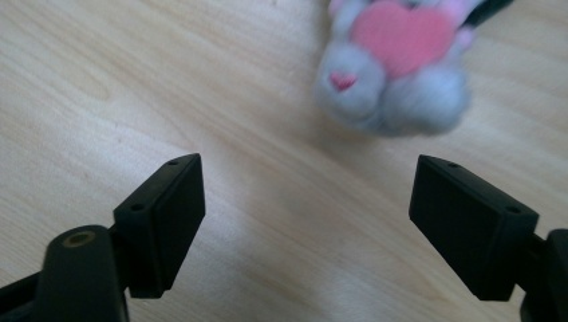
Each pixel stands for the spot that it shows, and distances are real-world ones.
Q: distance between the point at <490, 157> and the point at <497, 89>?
approximately 33 millimetres
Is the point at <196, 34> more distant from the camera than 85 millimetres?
yes
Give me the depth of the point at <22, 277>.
approximately 147 millimetres
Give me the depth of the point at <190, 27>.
approximately 140 millimetres
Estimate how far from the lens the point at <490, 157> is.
approximately 141 millimetres
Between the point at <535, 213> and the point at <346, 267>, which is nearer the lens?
the point at <535, 213>
